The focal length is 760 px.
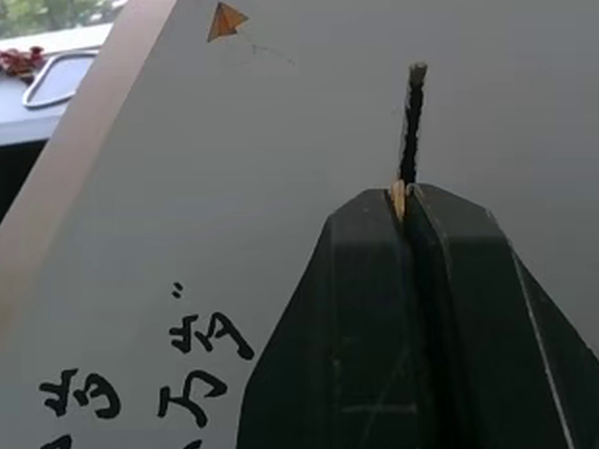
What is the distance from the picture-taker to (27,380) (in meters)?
0.115

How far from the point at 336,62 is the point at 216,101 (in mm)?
26

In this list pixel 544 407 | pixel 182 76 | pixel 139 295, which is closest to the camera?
pixel 544 407

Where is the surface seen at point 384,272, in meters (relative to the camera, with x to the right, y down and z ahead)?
(0.008, 0.005, 0.074)

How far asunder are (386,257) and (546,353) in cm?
1.8

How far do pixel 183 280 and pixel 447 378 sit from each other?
0.052 meters

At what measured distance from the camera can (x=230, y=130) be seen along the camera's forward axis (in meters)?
0.132

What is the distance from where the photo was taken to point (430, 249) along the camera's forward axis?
7.8cm

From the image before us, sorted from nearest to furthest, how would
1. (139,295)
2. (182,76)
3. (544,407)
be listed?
(544,407) < (139,295) < (182,76)

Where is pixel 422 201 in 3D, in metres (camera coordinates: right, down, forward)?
(0.015, -0.003, 0.092)

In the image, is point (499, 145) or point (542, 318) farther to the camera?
point (499, 145)

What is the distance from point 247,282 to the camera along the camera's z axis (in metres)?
0.108

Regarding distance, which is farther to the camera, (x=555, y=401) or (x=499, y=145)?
(x=499, y=145)

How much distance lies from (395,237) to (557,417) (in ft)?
0.086

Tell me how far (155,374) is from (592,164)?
0.074 m

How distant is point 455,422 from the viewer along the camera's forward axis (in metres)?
0.063

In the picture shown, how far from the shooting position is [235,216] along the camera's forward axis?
0.384ft

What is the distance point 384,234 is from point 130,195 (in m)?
0.053

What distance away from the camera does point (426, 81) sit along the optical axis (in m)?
0.137

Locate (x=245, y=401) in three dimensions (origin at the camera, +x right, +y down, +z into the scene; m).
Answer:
(-0.005, 0.015, 0.068)

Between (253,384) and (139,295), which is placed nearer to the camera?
(253,384)

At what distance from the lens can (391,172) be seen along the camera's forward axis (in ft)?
0.414

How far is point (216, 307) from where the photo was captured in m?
0.105
